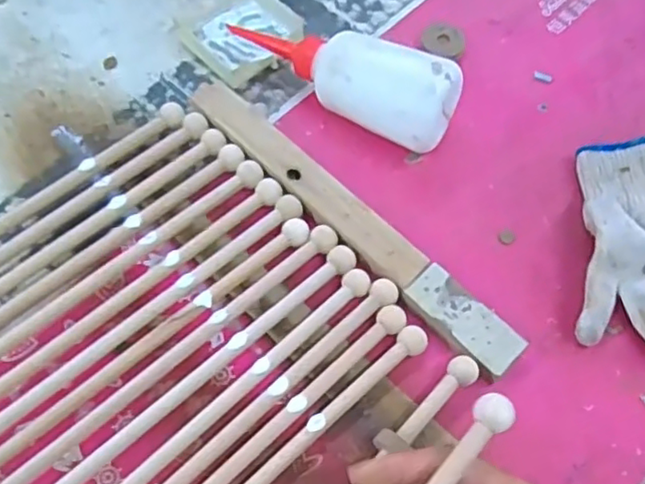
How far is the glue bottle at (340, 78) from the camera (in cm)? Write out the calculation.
Edge pixels: (228, 25), (447, 129)
Real span ≈ 17.7 cm
Span in pixels = sqrt((447 - 228)^2 + (129 - 25)^2) = 242 px
Focal length ≈ 640 px
Distance from the camera = focal length * real span / span in pixels = 640 * 17.7 / 242 = 46.8 cm
